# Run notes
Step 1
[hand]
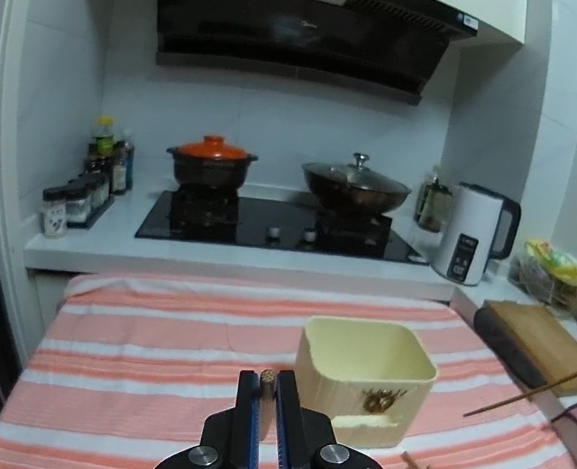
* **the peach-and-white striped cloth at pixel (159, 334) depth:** 57.6 cm
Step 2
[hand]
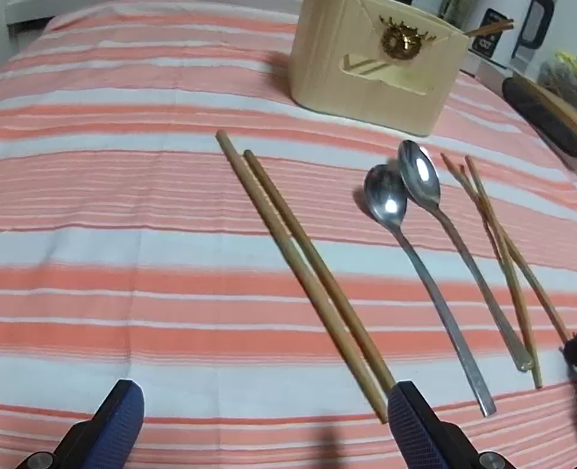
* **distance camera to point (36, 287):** 15.7 cm
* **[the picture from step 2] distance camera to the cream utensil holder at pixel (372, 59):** 31.7 cm
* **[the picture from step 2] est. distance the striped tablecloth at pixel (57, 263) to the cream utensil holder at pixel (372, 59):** 30.7 cm
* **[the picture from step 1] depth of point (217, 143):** 97.6 cm
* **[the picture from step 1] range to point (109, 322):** 57.9 cm
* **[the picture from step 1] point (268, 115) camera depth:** 124.0 cm
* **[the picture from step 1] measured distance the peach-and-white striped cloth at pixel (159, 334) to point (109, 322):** 9.8 cm
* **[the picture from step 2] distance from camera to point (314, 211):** 24.2 cm
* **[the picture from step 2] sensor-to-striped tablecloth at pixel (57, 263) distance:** 17.0 cm
